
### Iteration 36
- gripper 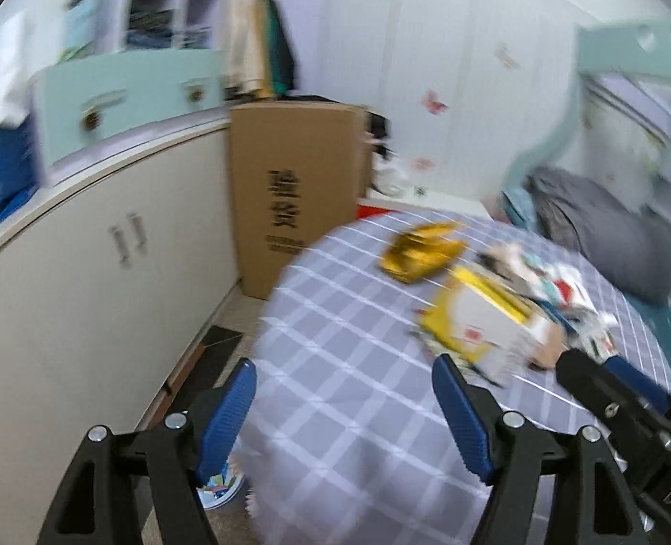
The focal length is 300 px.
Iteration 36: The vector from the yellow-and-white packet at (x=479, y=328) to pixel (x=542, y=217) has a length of 123.9 cm.
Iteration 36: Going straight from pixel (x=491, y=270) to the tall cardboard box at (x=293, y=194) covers 80.5 cm.

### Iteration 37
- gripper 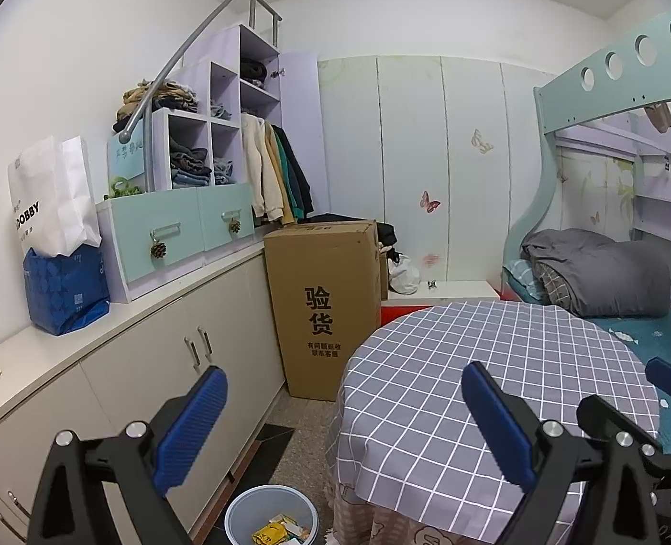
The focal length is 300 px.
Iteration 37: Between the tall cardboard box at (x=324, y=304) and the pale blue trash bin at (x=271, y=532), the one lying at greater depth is the tall cardboard box.
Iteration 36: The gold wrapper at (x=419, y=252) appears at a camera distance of 29.6 cm.
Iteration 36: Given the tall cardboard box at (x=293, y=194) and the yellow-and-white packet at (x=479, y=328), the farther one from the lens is the tall cardboard box.
